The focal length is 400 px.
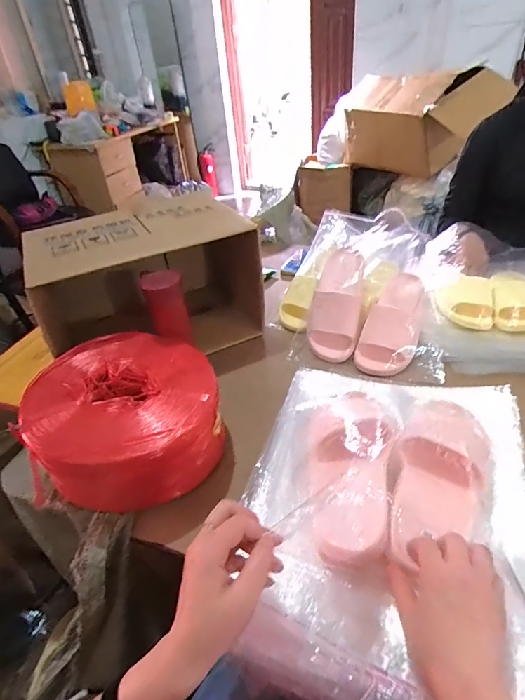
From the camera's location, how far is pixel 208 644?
31.3cm

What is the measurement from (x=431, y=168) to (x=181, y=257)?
84.34 inches

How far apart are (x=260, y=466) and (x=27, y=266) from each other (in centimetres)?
49.0

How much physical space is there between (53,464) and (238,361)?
1.443ft

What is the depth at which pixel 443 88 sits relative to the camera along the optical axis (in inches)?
89.46

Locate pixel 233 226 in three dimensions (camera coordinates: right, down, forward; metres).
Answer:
(-0.066, -0.280, 0.908)

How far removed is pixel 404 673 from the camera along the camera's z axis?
364mm

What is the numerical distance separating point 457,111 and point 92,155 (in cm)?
209.6

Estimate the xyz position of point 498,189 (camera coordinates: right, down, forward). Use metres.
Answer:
(0.677, -0.462, 1.147)

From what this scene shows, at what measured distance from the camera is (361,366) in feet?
2.524

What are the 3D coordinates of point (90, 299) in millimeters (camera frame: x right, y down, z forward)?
(-349, -103, 810)

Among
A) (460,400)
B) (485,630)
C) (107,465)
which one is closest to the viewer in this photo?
(485,630)

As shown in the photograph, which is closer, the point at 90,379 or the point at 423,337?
the point at 90,379

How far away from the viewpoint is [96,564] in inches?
20.05

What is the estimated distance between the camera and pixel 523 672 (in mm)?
348

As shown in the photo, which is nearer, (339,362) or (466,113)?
(339,362)

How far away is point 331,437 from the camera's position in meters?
0.479

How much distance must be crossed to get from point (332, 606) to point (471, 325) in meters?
0.622

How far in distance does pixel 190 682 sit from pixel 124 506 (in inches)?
11.07

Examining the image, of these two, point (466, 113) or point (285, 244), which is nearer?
point (285, 244)

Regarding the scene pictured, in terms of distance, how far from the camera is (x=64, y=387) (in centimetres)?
59.3

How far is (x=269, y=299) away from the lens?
1011 mm

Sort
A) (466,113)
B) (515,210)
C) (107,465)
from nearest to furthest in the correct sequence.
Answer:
(107,465) < (515,210) < (466,113)
